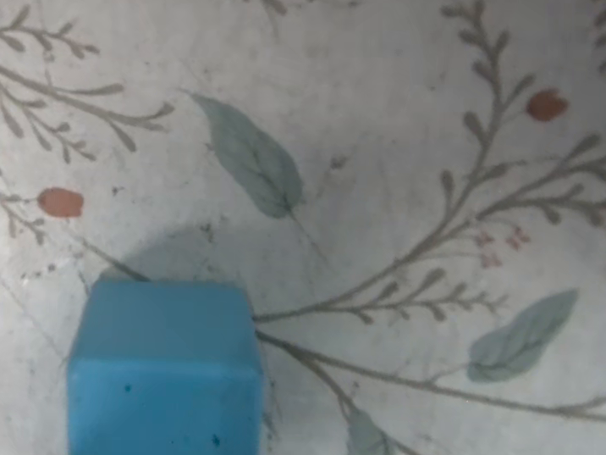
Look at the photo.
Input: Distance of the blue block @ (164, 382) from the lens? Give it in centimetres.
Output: Maybe 8.0 centimetres.
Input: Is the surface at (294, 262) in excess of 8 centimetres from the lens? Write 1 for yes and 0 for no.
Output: 1
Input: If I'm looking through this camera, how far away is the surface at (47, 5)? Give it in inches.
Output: It's about 3.4 inches away.
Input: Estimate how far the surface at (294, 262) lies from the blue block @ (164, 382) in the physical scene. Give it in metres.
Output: Approximately 0.037 metres.
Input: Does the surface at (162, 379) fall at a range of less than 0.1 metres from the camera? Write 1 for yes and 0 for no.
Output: 1
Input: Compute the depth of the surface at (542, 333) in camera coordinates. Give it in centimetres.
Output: The camera is 12.3 centimetres from the surface at (542, 333).
